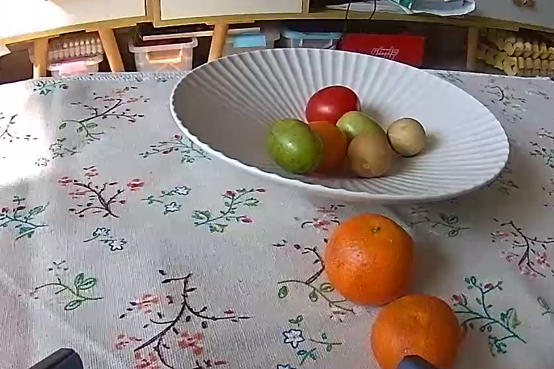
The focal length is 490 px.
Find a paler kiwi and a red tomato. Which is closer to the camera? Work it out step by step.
Paler kiwi: pixel (407, 137), depth ~ 28.2 cm
Red tomato: pixel (331, 102), depth ~ 31.1 cm
Depths: 28.2 < 31.1
Closer to the camera: paler kiwi
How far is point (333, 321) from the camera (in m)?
0.209
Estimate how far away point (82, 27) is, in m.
1.031
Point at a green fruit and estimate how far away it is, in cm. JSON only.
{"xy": [291, 146], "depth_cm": 25.0}
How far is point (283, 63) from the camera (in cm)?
36.0
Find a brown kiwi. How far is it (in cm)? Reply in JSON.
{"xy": [370, 155], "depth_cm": 26.6}
